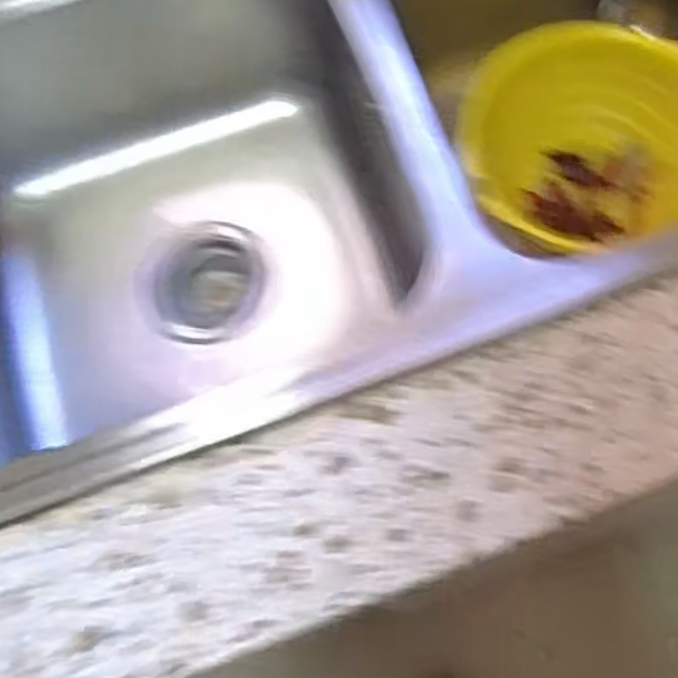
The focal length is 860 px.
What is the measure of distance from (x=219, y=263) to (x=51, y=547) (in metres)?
0.362

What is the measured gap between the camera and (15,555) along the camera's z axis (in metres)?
0.506

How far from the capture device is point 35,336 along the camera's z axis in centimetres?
74.8

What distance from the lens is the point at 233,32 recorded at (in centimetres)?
80.8

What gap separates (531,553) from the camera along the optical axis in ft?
3.990

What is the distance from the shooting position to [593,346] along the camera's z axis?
49.9cm

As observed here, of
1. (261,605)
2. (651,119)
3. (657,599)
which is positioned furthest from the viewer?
(657,599)

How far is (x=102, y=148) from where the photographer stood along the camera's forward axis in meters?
0.817

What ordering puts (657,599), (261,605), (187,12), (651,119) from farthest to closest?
(657,599), (187,12), (651,119), (261,605)

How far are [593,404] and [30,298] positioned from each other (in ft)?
1.601

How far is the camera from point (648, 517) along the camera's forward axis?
1.172m

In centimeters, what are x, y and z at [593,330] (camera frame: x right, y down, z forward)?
(15.1, -0.6, 50.1)

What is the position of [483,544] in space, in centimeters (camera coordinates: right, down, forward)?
(8.0, 11.0, 47.6)

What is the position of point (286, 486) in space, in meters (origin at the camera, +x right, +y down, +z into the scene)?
(-0.028, 0.081, 0.502)

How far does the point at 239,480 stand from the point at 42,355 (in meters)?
0.315

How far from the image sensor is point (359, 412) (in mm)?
507

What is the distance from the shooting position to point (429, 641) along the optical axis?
1.221 m

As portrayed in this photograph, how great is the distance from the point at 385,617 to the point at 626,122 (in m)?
0.784

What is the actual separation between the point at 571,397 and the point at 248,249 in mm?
361

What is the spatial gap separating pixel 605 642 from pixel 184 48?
3.032 feet

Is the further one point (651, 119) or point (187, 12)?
point (187, 12)

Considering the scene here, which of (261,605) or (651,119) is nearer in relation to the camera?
(261,605)
